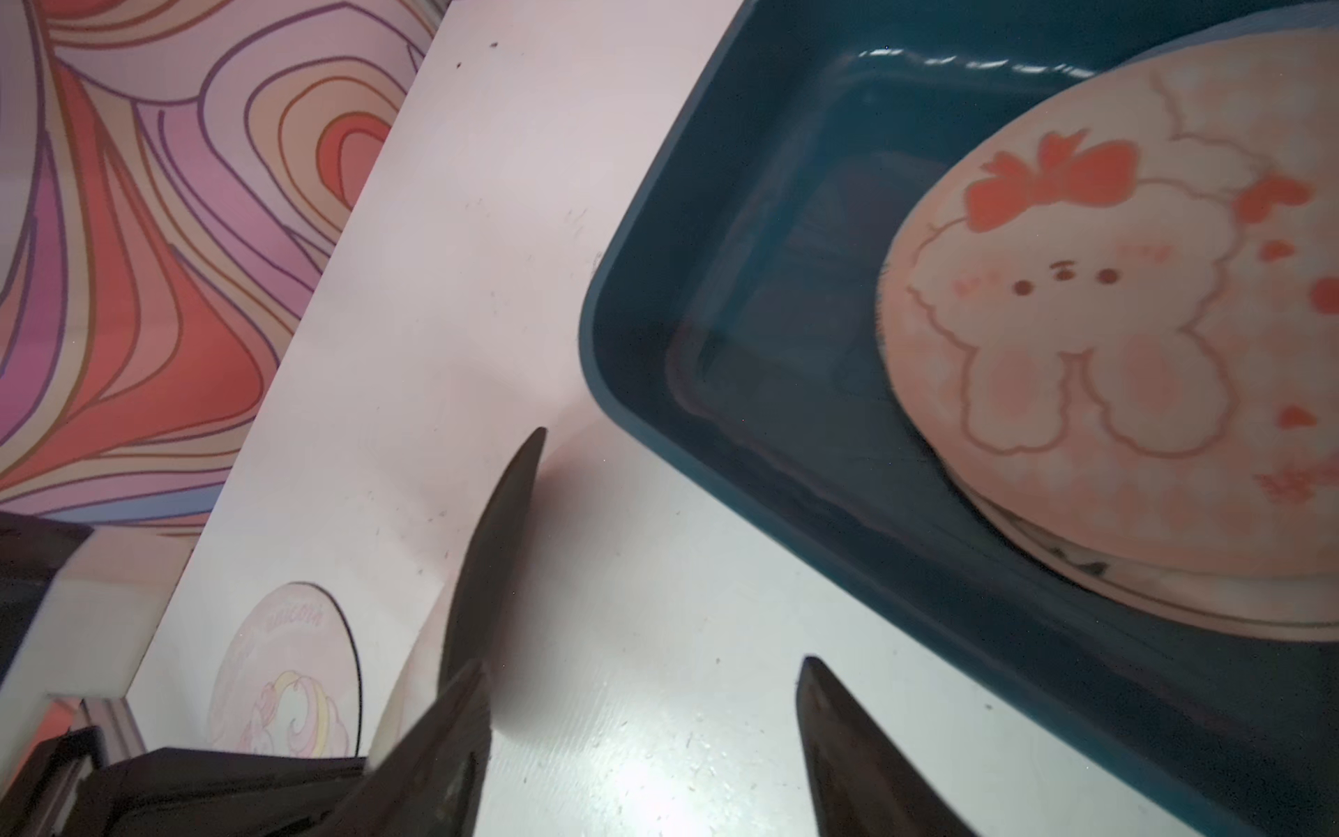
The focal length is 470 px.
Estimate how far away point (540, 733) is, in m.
0.251
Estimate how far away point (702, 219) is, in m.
0.244
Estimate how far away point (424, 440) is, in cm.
33.8
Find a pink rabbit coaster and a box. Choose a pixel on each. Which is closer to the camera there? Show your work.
Pink rabbit coaster: pixel (1086, 347), depth: about 16.6 cm
Box: pixel (723, 326), depth: about 25.8 cm
Comparison: 16.6 < 25.8
Closer: pink rabbit coaster
